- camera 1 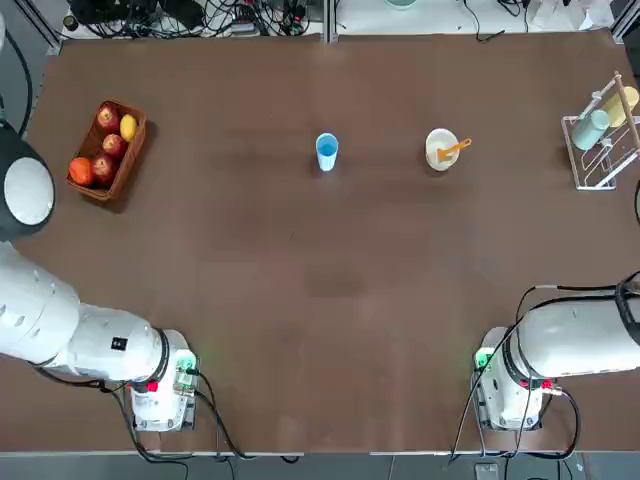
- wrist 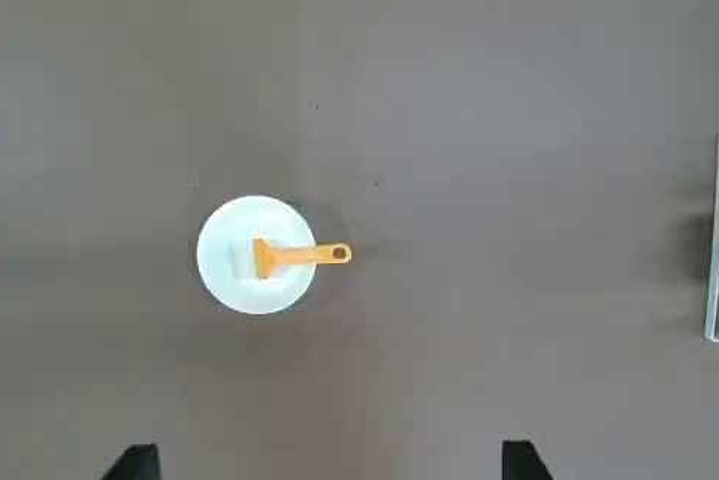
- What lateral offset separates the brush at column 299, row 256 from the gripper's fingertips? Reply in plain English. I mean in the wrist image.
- Centering the tool tip on the brush at column 299, row 256 calls for a sideways translation of 0.06 metres left.
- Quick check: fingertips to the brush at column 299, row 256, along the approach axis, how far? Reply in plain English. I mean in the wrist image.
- Along where the gripper points, the separation between its tips and the brush at column 299, row 256 is 0.43 metres.
